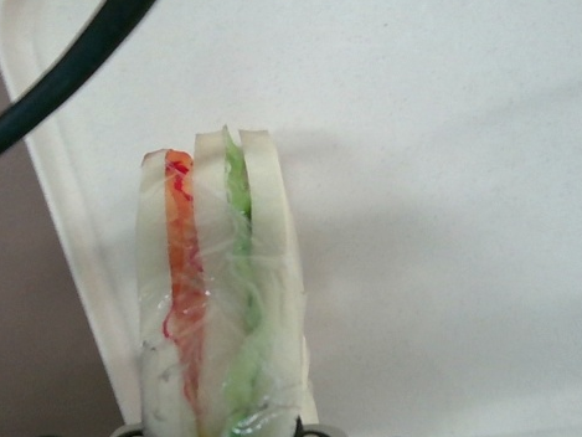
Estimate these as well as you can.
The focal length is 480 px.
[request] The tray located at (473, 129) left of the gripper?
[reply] nope
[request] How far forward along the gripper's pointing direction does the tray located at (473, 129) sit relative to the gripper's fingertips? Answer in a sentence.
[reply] The forward offset of the tray located at (473, 129) from the gripper's fingertips along the approach axis is 0.043 metres.
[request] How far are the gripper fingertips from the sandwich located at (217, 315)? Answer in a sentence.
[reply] The separation between the fingertips and the sandwich located at (217, 315) measures 0.061 metres.
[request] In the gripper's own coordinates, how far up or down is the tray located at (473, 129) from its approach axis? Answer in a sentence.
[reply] In the wrist view, the vertical jog that puts the tool tip in line with the tray located at (473, 129) is 0.093 metres up.
